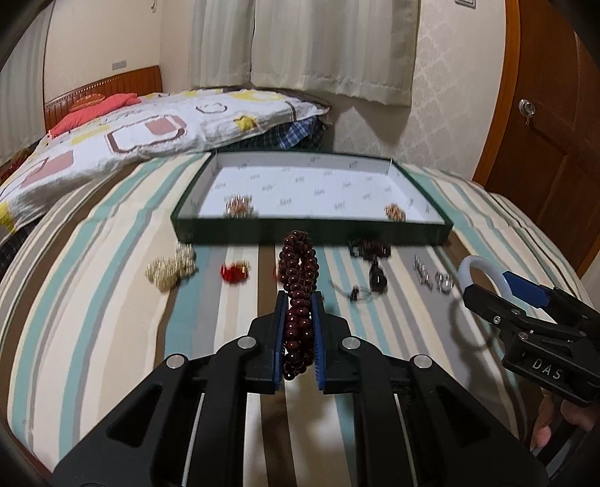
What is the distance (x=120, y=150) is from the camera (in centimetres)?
44.9

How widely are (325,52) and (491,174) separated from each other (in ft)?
2.82

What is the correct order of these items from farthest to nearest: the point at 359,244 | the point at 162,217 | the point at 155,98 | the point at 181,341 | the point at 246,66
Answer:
the point at 155,98 > the point at 246,66 > the point at 162,217 > the point at 359,244 > the point at 181,341

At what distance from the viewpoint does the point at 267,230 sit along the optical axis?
0.23 metres

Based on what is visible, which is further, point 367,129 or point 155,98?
point 155,98

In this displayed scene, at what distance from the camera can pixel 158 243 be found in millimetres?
229

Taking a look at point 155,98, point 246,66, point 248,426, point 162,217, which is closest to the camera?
point 248,426

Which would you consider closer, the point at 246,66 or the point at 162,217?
the point at 162,217

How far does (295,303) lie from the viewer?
0.11m

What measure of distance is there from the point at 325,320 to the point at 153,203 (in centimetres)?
31.4

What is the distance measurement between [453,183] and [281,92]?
0.98 metres

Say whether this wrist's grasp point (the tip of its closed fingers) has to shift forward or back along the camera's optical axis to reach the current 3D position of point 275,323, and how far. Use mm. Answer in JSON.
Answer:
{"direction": "back", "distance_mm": 44}

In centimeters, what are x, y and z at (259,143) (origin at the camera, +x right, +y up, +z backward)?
(-15.8, 38.4, -83.6)

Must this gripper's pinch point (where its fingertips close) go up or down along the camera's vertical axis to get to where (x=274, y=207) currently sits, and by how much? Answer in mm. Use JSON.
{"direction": "up", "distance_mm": 80}

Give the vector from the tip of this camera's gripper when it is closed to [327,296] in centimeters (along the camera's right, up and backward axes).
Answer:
(2.4, -1.4, -6.9)

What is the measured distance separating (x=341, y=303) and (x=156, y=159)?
1.766 feet

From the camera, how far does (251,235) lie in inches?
9.20

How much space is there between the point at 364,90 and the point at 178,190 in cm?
84.2

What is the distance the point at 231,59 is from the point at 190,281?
1.37 metres

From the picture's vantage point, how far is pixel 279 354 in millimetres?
70

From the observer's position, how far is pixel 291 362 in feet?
0.30

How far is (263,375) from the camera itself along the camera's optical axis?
61mm

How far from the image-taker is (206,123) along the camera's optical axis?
0.65 metres

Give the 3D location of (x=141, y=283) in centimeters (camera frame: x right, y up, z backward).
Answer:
(-15.5, -4.1, -18.5)

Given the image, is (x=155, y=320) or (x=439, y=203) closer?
(x=155, y=320)

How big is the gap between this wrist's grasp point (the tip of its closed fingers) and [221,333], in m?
0.08

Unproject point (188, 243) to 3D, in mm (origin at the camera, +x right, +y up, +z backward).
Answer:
(-123, -2, -233)
